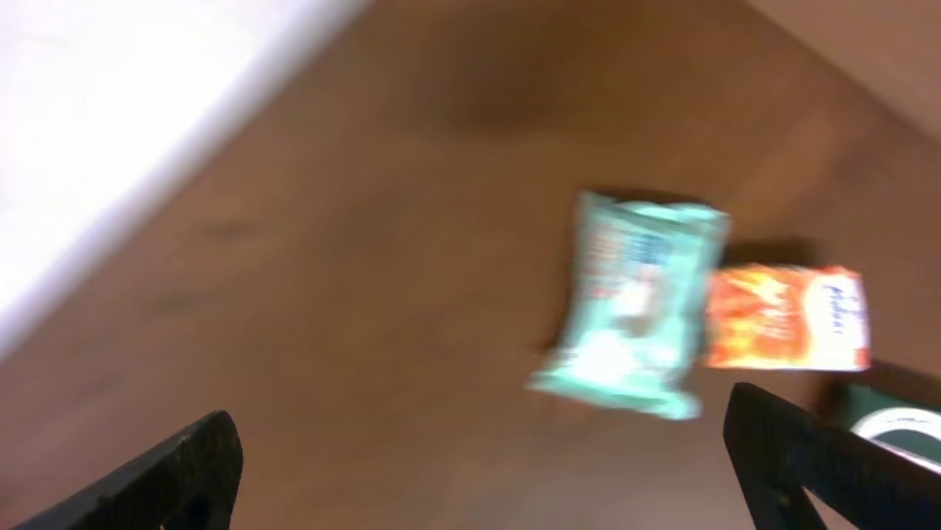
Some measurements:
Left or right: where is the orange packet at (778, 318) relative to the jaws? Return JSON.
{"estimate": "right"}
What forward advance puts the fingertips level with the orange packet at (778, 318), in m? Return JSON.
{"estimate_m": 0.167}
